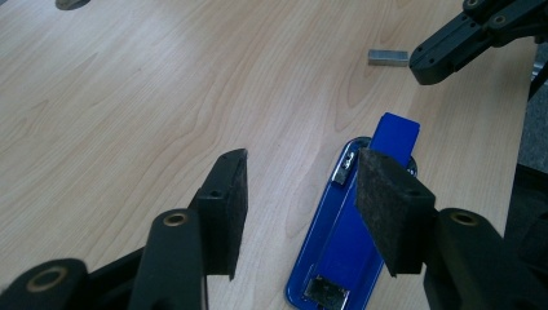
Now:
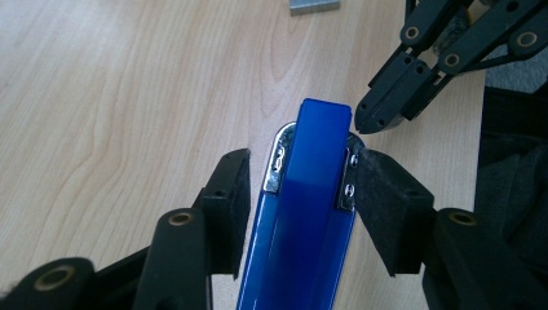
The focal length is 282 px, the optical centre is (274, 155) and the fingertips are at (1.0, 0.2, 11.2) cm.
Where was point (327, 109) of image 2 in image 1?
[401, 122]
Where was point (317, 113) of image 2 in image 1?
[393, 122]
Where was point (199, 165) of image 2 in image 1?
[278, 156]
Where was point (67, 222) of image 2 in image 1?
[162, 176]
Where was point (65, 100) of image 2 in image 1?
[180, 88]
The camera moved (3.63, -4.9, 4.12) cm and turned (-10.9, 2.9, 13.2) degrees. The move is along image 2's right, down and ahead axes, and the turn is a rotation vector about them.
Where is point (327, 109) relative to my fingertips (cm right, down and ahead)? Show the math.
In image 1: (401, 122)
Lens distortion: small
Without the rotation = (401, 122) rotated by (10.9, -2.9, -13.2) degrees = (373, 39)
Shift in y = 39 - 109 = -70 px
Pixels from centre = 39 - 155 = -116 px
Depth = (focal length · move down - pixels from centre · move ahead) / shift = (282 · (-4.9) - (-116) · 4.12) / (-70) = (-1381.8 - (-477.92)) / (-70) = -903.88 / (-70) = 12.9 cm
Right of the camera = (x - centre x) · depth / focal length = (327 - 274) · 12.9 / 282 = 2.4 cm
Down from the camera = (y - centre y) · depth / focal length = (109 - 155) · 12.9 / 282 = -2.1 cm
Offset = (right, down, depth) - fingertips = (2.4, -2.1, 12.9) - (1.0, 0.2, 11.2) = (1.4, -2.3, 1.7) cm
Between the fingers? no
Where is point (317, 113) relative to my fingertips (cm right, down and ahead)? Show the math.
In image 1: (393, 122)
Lens distortion: small
Without the rotation = (393, 122) rotated by (10.9, -2.9, -13.2) degrees = (365, 41)
Shift in y = 41 - 113 = -72 px
Pixels from centre = 41 - 155 = -114 px
Depth = (focal length · move down - pixels from centre · move ahead) / shift = (282 · (-4.9) - (-114) · 4.12) / (-72) = (-1381.8 - (-469.68)) / (-72) = -912.12 / (-72) = 12.7 cm
Right of the camera = (x - centre x) · depth / focal length = (317 - 274) · 12.7 / 282 = 1.9 cm
Down from the camera = (y - centre y) · depth / focal length = (113 - 155) · 12.7 / 282 = -1.9 cm
Offset = (right, down, depth) - fingertips = (1.9, -1.9, 12.7) - (1.0, 0.2, 11.2) = (0.9, -2.1, 1.5) cm
Between the fingers? no
